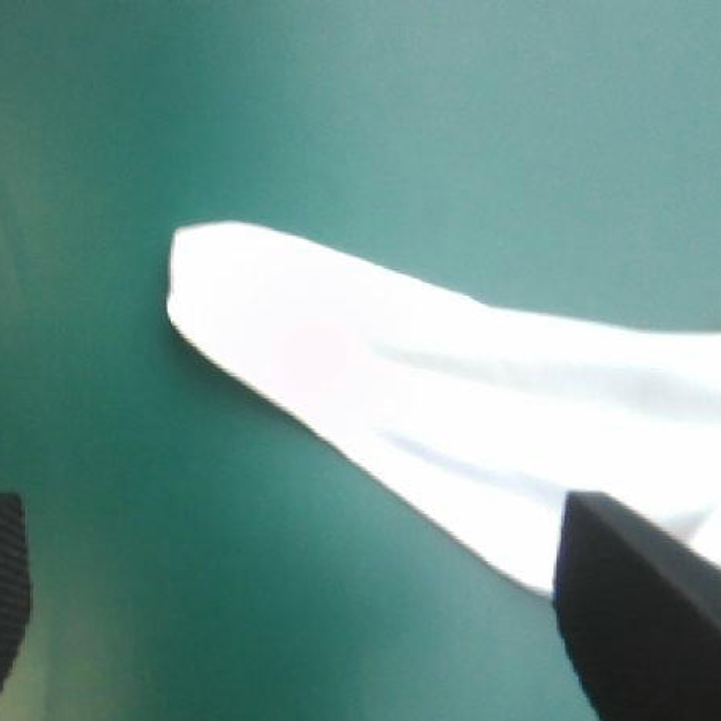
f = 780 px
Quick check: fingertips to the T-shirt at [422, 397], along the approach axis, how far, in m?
0.177 m
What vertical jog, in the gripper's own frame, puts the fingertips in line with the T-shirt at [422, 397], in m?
down by 0.057 m
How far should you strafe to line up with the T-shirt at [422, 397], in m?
right by 0.052 m
